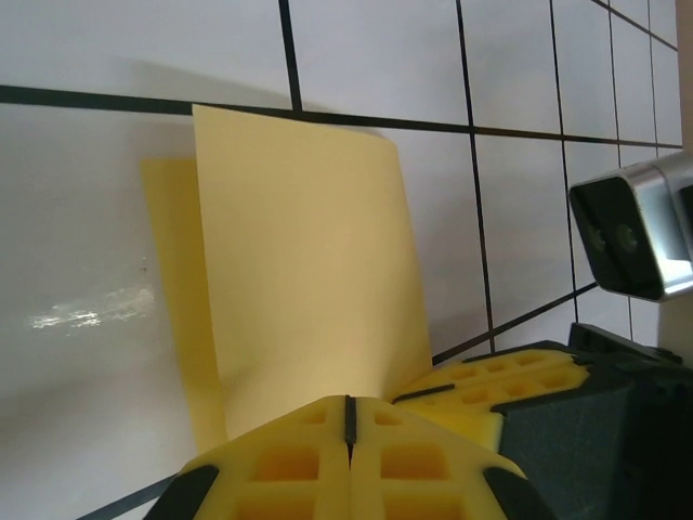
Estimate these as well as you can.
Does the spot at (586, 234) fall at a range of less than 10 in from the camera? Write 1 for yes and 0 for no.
1
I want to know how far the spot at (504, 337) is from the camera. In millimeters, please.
220 mm
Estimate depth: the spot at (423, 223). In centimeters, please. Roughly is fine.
18 cm
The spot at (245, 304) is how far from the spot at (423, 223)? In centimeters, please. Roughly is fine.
9 cm
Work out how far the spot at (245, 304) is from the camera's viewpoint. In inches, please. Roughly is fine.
5 in
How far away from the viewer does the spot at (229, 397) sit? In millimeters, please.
118 mm
